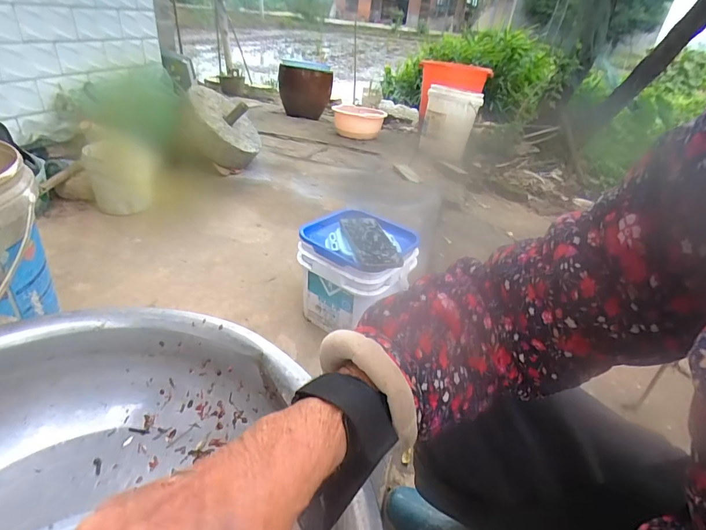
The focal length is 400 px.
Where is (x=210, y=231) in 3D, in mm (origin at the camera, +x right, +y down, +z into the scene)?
(-418, -98, 1170)

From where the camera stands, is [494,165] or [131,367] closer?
[131,367]

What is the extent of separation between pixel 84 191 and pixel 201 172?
0.363 metres

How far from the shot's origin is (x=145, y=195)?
1228 mm

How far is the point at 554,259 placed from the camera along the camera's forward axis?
24.2cm

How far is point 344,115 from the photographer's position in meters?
2.368

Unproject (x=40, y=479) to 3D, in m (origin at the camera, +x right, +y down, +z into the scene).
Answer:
(-0.429, 0.294, 0.545)

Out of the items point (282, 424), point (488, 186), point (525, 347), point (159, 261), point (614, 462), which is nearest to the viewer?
point (282, 424)

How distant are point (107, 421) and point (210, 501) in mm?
575

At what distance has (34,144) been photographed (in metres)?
1.211

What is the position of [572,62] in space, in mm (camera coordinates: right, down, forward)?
(1176, -1083, 2128)

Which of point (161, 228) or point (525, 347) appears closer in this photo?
point (525, 347)

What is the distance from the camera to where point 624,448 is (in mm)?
326

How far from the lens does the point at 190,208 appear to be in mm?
1256

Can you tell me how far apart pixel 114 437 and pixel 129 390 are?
7.1 cm

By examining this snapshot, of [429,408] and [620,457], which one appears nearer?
[429,408]

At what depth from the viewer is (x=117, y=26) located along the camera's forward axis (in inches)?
54.86

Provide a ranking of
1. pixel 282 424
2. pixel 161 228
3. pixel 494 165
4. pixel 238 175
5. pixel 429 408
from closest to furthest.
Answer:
pixel 282 424 → pixel 429 408 → pixel 161 228 → pixel 238 175 → pixel 494 165

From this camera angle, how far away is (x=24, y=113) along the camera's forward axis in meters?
1.198

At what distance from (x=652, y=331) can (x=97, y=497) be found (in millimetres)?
656

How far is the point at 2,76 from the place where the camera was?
3.731ft

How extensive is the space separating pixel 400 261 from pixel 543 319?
51.5cm

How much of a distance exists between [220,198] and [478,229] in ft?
3.328
